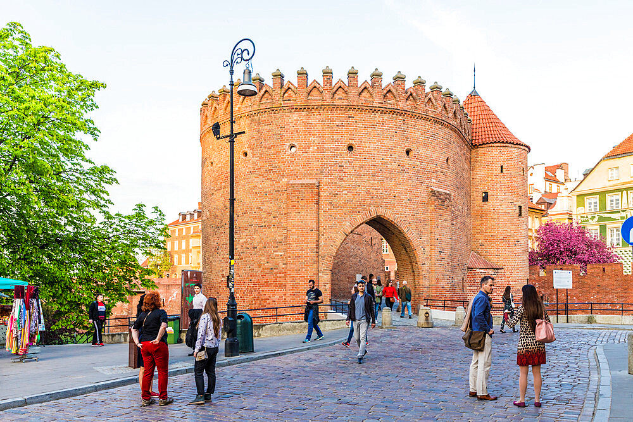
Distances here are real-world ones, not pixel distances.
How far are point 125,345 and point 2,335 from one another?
3.60 meters

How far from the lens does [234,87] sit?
90.6ft

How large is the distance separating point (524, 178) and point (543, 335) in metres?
25.4

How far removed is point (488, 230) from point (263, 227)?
12.3m

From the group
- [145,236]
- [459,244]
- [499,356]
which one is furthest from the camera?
[459,244]

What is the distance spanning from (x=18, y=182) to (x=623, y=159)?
161 ft

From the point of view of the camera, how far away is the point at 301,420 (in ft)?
23.2

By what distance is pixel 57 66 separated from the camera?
65.2ft

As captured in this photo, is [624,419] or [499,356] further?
[499,356]

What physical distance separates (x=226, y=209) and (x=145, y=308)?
59.1 ft

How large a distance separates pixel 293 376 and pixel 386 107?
1712 centimetres

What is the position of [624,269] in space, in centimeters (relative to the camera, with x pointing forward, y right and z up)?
(3597, 1905, -364)

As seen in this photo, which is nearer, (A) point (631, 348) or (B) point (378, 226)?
(A) point (631, 348)

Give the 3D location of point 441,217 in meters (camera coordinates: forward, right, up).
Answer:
(26.27, 5.65, -0.31)

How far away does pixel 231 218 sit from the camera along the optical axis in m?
15.1

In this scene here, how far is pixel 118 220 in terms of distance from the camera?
22000mm

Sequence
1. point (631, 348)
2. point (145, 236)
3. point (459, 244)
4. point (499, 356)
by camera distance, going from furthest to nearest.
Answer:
point (459, 244), point (145, 236), point (499, 356), point (631, 348)

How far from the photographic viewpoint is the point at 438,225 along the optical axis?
26.1 meters

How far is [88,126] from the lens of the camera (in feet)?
69.1

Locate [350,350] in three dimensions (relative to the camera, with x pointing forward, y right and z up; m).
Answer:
(14.33, 0.85, -3.45)

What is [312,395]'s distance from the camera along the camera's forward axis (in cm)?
861

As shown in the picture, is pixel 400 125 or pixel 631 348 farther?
pixel 400 125

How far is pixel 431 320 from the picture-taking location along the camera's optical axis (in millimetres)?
21266
